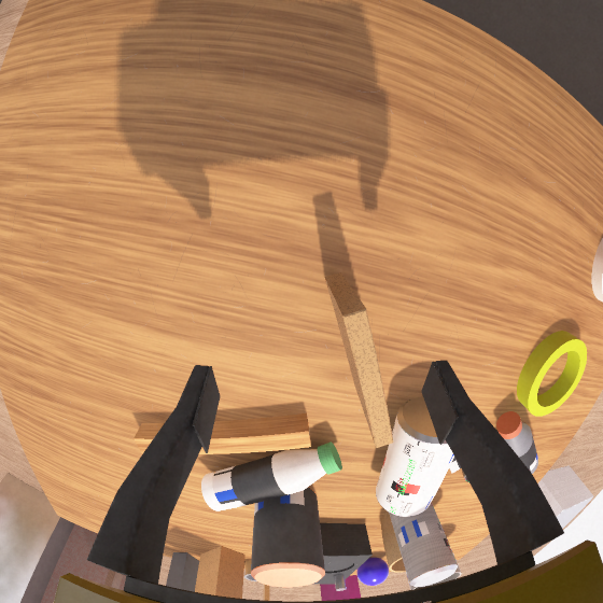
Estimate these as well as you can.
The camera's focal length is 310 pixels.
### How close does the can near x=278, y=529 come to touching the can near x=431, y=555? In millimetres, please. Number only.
85

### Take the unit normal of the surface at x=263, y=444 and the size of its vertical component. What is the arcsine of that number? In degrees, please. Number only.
90

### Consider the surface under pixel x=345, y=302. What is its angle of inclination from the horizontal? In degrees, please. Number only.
90

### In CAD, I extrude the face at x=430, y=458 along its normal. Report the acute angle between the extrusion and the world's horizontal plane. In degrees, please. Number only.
73

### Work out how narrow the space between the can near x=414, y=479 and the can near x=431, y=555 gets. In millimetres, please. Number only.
10

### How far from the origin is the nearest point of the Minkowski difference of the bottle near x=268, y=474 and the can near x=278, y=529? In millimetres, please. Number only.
10

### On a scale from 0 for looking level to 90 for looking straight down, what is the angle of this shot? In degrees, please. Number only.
70

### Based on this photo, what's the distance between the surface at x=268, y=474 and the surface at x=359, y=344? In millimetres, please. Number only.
178

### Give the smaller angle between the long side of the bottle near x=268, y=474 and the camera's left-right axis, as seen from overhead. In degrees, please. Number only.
26

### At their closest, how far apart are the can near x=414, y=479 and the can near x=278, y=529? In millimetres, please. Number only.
67

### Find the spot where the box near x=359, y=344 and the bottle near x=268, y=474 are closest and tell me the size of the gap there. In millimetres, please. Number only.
59

